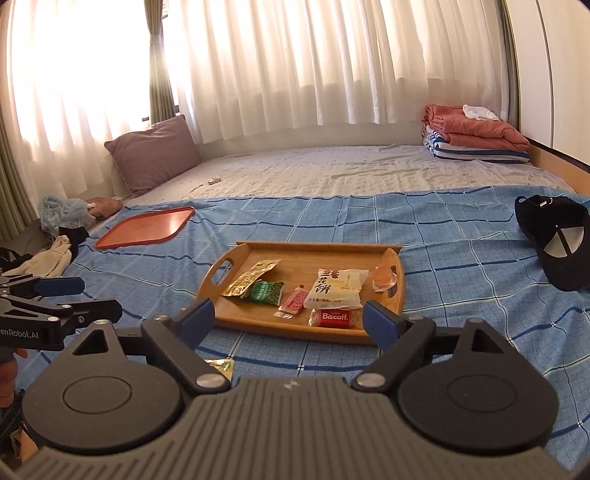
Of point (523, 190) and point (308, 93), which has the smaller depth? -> point (523, 190)
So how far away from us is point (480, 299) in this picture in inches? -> around 15.0 inches
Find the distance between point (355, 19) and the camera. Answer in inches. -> around 46.7 inches
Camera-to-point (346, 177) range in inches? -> around 42.4 inches
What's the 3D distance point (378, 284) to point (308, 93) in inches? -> around 55.4 inches
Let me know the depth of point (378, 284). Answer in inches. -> around 18.2 inches
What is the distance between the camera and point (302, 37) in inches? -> around 52.2 inches
